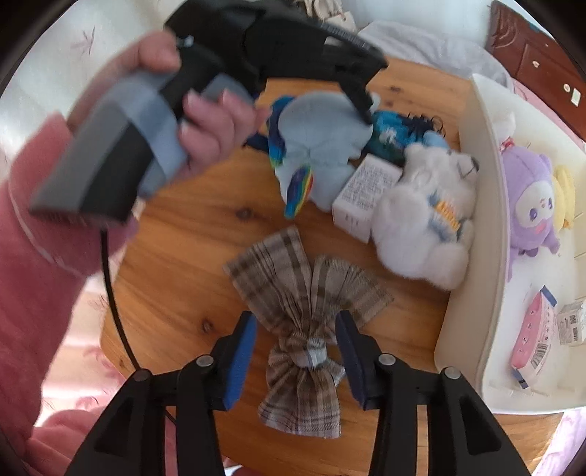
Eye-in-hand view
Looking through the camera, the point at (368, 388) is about 66 mm away.
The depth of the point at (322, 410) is 135 mm.
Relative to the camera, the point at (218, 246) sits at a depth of 209 mm.
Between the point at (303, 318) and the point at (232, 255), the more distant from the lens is the point at (232, 255).
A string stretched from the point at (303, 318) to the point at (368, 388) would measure 98 mm.
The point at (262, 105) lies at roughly 266 mm from the camera.
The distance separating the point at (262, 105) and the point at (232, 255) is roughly 224 mm.
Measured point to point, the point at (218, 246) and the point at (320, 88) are 264 mm apart.
